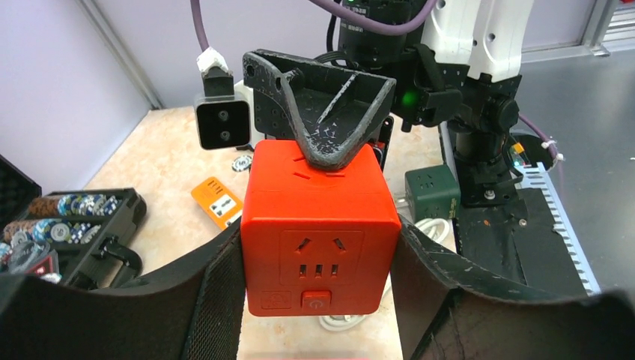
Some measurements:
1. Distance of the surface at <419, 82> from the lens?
29.2 centimetres or so.
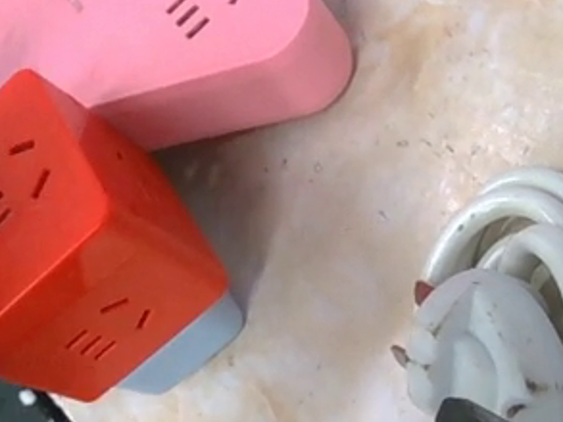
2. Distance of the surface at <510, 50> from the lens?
21.4 centimetres or so.
